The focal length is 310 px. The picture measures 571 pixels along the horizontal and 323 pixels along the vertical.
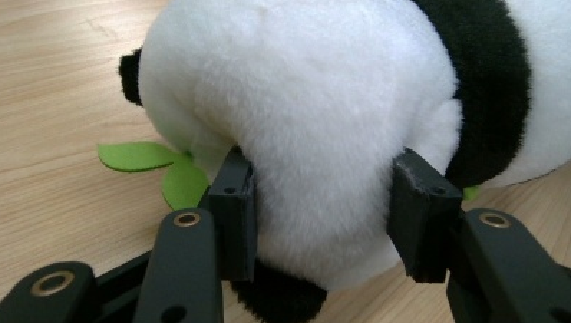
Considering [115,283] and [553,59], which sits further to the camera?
[553,59]

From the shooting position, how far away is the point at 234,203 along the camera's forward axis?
0.231ft

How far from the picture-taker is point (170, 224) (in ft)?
0.222

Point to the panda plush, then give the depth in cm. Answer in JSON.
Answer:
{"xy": [329, 121], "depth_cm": 7.8}

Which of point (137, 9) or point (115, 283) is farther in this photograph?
point (137, 9)

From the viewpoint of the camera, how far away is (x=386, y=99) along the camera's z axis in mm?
91

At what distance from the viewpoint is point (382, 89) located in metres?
0.093

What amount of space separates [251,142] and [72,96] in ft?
0.538

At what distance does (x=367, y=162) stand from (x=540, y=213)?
0.665 ft

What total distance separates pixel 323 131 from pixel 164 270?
0.154ft

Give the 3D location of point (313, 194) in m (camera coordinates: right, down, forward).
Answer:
(0.007, 0.008, 0.080)

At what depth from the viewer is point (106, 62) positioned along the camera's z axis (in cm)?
21.2

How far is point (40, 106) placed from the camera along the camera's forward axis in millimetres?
180

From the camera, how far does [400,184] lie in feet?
0.261

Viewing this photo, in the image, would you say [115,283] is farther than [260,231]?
No

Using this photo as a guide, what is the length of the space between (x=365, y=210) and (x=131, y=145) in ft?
0.462

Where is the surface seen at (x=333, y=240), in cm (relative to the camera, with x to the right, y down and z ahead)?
(1.3, 2.1, 8.3)

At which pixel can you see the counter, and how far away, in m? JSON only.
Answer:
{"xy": [48, 99], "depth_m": 0.184}

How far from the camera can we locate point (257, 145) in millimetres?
82
